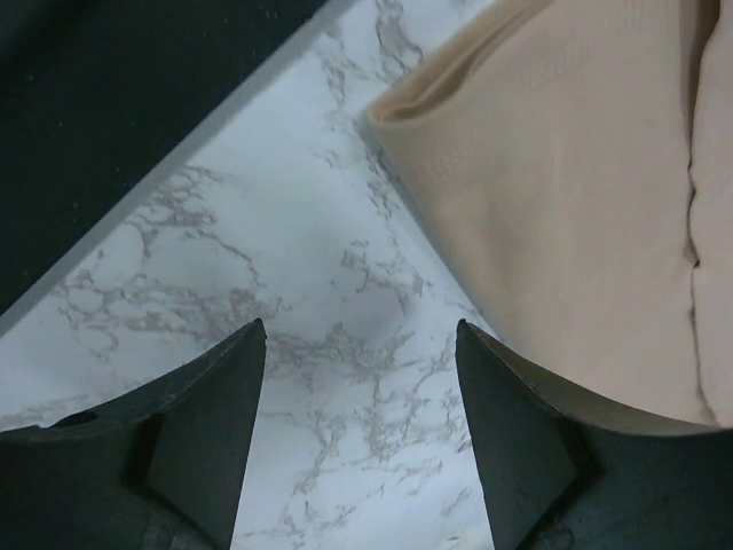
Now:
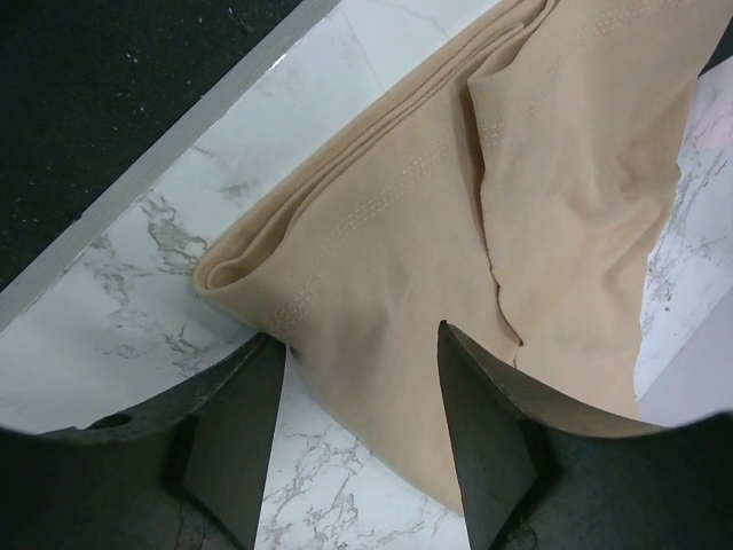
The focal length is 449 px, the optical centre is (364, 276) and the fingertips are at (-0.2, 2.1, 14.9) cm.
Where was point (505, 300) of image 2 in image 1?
[698, 210]
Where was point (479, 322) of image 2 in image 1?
[657, 233]
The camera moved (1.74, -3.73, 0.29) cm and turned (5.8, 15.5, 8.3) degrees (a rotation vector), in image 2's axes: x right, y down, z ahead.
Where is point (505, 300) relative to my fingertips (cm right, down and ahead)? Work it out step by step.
In image 1: (698, 210)
Lens distortion: small
With the camera's turn undone = (698, 210) rotated by (-5.8, -15.5, -8.3) degrees = (528, 229)
Shift in y = 229 - 300 = -71 px
Pixels from centre = 229 - 276 = -47 px
Depth = (focal length * move down - pixels from centre * move ahead) / shift = (449 * (-3.73) - (-47) * 0.29) / (-71) = (-1674.77 - (-13.63)) / (-71) = -1661.14 / (-71) = 23.4 cm
Right of the camera = (x - centre x) * depth / focal length = (505 - 364) * 23.4 / 449 = 7.3 cm
Down from the camera = (y - centre y) * depth / focal length = (300 - 276) * 23.4 / 449 = 1.3 cm
From the fingertips = (right, down, depth) - fingertips = (7.3, 1.3, 23.4) - (-0.2, 2.1, 14.9) = (7.5, -0.8, 8.5) cm
Between the fingers? no
